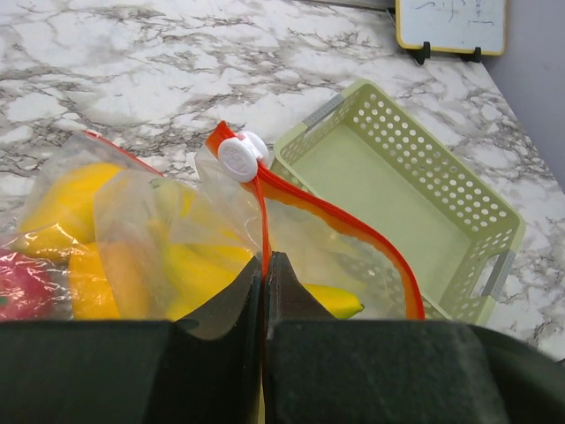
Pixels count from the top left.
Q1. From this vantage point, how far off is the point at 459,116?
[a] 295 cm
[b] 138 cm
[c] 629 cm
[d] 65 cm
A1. d

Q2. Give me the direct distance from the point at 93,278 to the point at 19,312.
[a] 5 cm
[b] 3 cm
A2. a

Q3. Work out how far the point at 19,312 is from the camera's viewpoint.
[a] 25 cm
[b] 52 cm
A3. a

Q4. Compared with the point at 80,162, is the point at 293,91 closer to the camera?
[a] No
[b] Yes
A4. a

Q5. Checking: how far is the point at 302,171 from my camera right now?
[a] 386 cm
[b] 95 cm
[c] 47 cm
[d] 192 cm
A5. c

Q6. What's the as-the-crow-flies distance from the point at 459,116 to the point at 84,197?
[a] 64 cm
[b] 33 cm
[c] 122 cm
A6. a

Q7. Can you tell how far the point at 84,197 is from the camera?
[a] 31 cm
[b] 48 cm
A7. a

